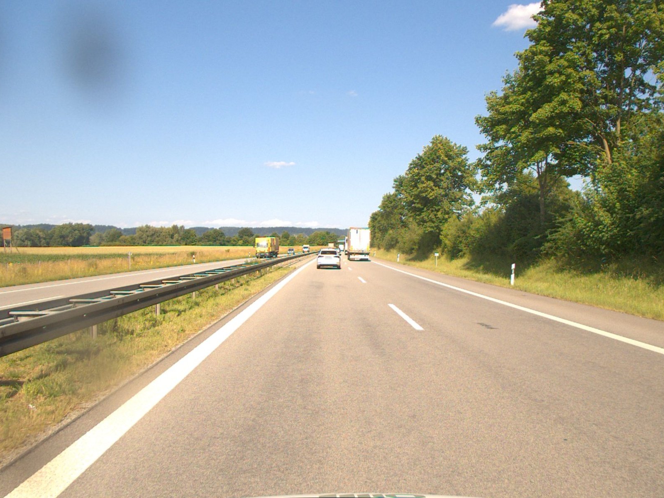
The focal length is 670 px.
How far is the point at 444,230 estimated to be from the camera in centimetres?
6739

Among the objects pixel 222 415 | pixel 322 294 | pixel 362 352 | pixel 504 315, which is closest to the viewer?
pixel 222 415

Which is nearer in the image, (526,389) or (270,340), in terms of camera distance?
(526,389)

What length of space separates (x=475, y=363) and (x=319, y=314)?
6.83 meters

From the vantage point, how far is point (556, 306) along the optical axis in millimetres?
18719

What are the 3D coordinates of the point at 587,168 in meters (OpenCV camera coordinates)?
(12.33, -3.70, 32.23)

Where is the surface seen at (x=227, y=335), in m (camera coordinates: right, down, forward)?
(-1.80, 1.42, 11.57)

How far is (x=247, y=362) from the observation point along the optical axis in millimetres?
8977

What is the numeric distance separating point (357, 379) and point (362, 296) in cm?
1387

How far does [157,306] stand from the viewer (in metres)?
14.5

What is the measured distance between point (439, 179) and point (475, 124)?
3074 centimetres

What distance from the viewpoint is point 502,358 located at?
944 centimetres

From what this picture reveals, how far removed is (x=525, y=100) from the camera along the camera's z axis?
31922mm

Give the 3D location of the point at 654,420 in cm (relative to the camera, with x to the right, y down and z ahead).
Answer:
(296, 150, 614)

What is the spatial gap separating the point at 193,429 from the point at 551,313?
12.7m

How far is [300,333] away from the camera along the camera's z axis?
39.4ft

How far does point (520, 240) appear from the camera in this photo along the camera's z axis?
40143 mm

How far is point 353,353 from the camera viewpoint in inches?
384

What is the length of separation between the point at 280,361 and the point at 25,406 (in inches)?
138

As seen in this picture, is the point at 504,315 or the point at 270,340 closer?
the point at 270,340

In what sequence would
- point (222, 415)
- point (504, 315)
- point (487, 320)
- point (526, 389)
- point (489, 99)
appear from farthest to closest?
point (489, 99)
point (504, 315)
point (487, 320)
point (526, 389)
point (222, 415)

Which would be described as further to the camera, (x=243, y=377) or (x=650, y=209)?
(x=650, y=209)

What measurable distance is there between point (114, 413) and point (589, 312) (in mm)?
14070
